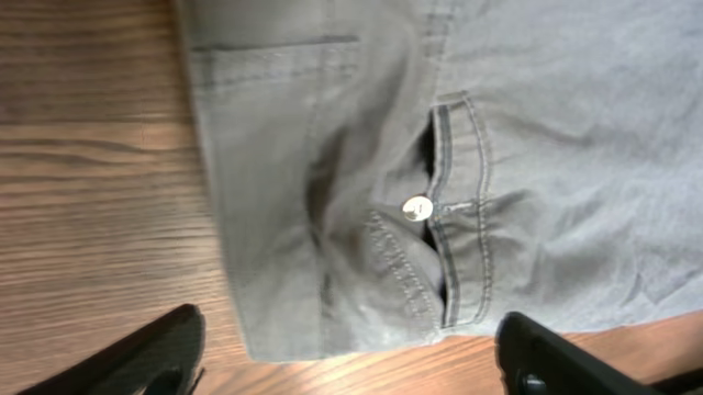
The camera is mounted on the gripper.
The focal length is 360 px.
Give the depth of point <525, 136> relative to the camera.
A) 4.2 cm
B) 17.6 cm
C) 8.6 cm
B)
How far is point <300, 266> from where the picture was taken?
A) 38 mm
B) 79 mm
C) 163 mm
C)
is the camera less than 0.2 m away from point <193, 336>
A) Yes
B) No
A)
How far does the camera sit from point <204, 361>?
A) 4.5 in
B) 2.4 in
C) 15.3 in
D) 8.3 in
D)
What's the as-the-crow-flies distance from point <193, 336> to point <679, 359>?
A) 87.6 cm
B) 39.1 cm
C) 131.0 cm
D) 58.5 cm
D)
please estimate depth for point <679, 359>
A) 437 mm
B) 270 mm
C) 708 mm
A)
